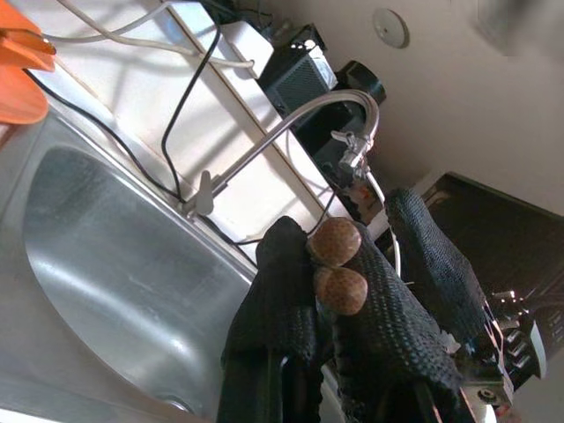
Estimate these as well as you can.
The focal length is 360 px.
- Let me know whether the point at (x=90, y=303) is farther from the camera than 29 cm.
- yes
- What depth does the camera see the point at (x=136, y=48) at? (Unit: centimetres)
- Estimated at 49.5 cm.
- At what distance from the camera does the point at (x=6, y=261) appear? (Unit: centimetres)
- Depth: 18.2 cm.
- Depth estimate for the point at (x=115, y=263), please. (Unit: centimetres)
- Around 51.0 cm.
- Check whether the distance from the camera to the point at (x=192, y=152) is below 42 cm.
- no
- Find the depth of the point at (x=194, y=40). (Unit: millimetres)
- That's 510 mm.
